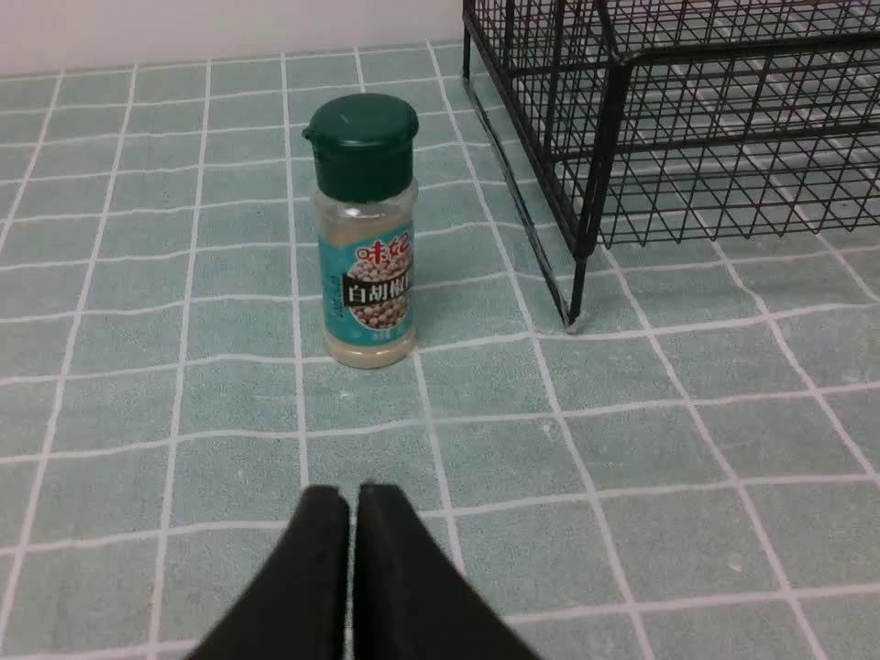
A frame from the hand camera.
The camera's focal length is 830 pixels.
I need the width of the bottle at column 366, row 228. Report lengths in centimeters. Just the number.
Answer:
3.4
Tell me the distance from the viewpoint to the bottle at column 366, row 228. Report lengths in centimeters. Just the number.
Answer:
28.5
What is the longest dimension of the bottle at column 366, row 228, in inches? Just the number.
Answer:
4.1
